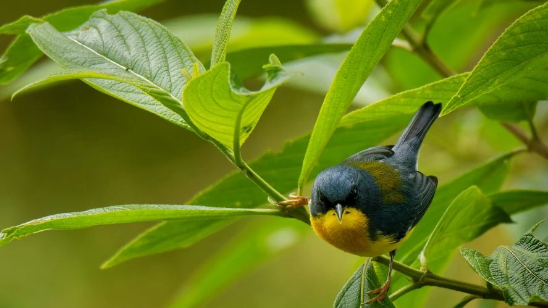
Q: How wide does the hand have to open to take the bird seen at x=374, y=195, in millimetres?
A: 44 mm or so.
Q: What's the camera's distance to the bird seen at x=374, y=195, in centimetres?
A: It's about 41.9 cm away.
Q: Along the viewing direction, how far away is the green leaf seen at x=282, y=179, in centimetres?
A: It's roughly 39.6 cm from the lens.
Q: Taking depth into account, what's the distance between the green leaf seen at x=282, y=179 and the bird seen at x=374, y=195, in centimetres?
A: Somewhere around 4.7 cm.
